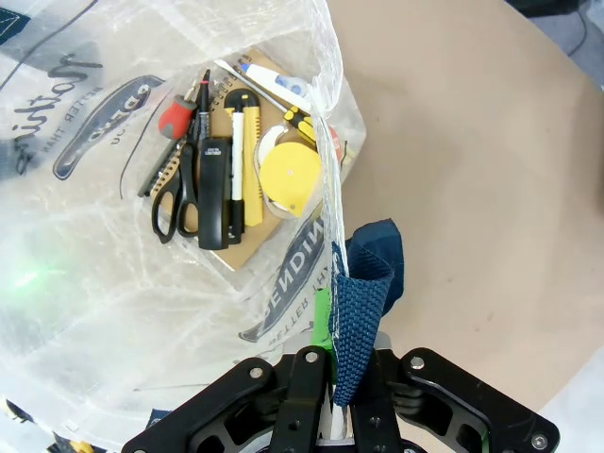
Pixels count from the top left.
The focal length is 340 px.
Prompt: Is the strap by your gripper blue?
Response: Yes, it's blue.

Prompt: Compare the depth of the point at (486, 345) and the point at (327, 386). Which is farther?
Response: the point at (486, 345)

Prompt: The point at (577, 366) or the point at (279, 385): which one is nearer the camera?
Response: the point at (279, 385)

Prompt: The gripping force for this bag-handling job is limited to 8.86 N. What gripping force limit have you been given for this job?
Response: 8.86 N

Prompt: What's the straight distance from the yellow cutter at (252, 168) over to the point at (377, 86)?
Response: 6.1 in

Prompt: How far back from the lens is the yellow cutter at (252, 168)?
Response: 11.8 in

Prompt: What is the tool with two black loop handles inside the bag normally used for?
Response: Cutting paper or similar material

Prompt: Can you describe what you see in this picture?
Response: A black gripper is at the blue strap of a translucent printed bag holding scissors, a yellow cutter, screwdrivers and other stationery, over a light brown surface.

